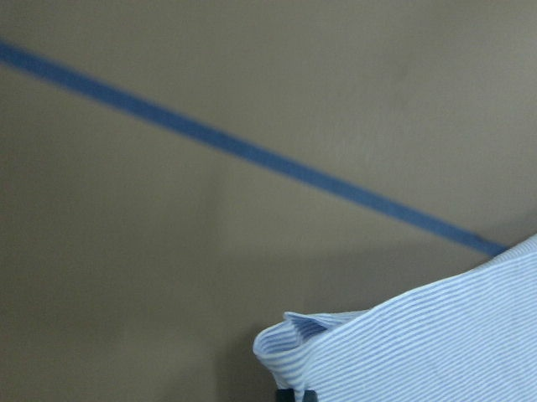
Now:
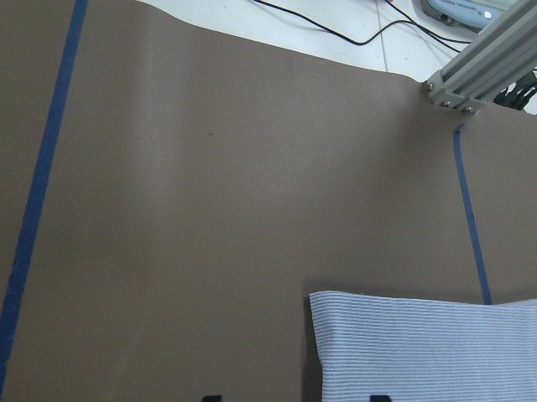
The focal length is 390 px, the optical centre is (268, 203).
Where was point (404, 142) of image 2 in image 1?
out of view
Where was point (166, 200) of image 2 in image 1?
out of view
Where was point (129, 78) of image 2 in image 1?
out of view
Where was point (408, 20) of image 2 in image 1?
out of view
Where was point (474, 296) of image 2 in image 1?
out of view
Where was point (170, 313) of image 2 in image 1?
out of view
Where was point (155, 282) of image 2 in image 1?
out of view
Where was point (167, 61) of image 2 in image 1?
out of view
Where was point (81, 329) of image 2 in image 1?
out of view
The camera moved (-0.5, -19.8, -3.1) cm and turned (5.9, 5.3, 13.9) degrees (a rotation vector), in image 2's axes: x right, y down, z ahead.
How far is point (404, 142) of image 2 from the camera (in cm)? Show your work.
Same point in image 1: out of view, so can't triangulate
Depth ~ 41.3 cm
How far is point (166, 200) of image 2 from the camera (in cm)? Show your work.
Same point in image 1: out of view, so can't triangulate
Depth ~ 30.4 cm
